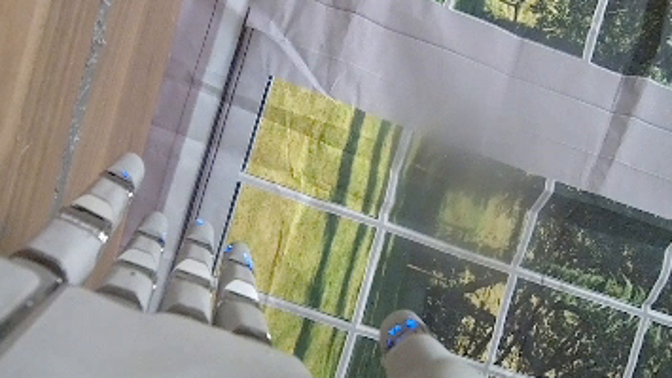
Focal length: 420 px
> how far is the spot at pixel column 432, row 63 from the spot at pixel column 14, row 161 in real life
Looks like 51.2 cm.
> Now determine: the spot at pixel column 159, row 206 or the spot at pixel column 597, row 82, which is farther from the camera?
The spot at pixel column 597, row 82 is the farther one.
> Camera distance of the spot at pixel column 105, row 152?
About 33.0 cm from the camera.
